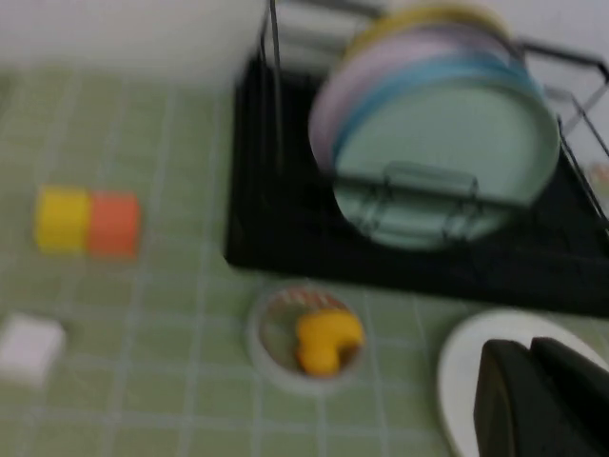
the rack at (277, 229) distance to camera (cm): 52.2
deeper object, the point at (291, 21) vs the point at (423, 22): point at (291, 21)
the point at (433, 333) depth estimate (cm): 52.3
